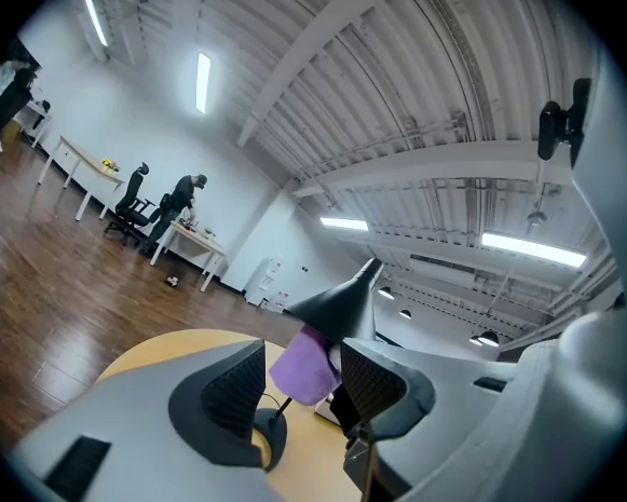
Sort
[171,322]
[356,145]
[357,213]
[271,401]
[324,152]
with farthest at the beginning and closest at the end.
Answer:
[357,213] → [324,152] → [356,145] → [171,322] → [271,401]

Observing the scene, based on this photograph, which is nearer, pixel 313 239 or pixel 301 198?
pixel 301 198

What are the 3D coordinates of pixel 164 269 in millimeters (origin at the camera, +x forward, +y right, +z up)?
(1960, -2299, -276)

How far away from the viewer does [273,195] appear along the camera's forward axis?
351.4 centimetres

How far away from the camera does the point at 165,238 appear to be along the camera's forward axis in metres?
1.855

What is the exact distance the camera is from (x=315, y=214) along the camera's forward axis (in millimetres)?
4242

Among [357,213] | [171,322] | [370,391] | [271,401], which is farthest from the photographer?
[357,213]

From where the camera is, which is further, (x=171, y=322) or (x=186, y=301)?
(x=186, y=301)

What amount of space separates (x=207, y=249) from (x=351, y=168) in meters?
3.079

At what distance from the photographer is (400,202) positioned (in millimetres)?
2486

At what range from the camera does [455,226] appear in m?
2.081

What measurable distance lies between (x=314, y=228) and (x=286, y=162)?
1807 mm

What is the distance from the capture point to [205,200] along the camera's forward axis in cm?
272.4

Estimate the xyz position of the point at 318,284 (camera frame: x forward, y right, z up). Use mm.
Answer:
(4807, 164, -1004)

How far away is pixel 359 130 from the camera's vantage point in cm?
177.4

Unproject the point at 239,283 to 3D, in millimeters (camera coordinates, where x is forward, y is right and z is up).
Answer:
(3298, -1616, -704)

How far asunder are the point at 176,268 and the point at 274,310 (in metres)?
2.433

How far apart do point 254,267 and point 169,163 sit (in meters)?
2.703

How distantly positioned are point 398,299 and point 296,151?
5.395m

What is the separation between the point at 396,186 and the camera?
2.243 m

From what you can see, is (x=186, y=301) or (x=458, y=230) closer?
(x=186, y=301)

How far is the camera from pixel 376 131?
65.44 inches

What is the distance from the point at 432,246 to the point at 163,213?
15.283ft
